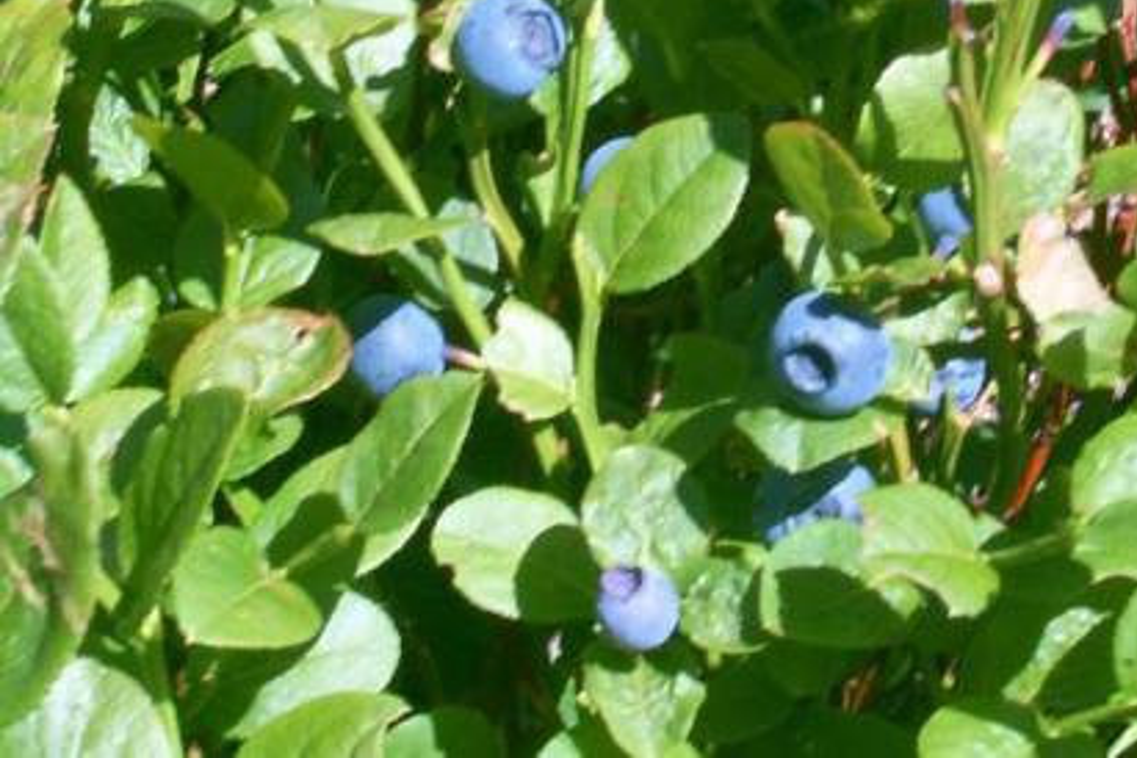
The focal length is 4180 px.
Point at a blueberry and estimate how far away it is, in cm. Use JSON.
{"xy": [828, 355], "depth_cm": 26.7}
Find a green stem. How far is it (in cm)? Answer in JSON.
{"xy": [388, 148], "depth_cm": 28.0}
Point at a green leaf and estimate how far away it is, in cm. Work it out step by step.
Pixel: (172, 493)
Endpoints: (120, 623), (217, 391)
Span in pixels = sqrt((217 - 120)^2 + (623 - 391)^2) = 251 px
Actual span: about 1.5 cm
Distance = focal length * actual span / span in pixels = 4180 * 1.5 / 251 = 25.0 cm
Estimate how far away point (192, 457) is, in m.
0.250
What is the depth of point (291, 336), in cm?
27.2
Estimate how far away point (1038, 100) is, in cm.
27.8
